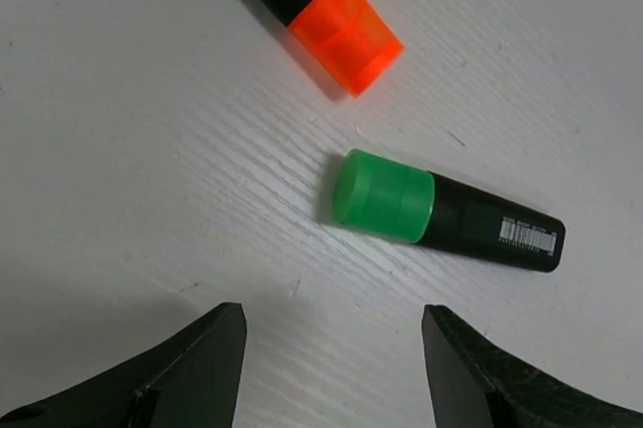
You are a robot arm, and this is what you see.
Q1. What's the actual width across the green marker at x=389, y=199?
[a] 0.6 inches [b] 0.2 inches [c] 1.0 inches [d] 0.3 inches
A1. c

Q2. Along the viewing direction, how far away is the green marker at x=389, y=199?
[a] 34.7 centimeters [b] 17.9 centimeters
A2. b

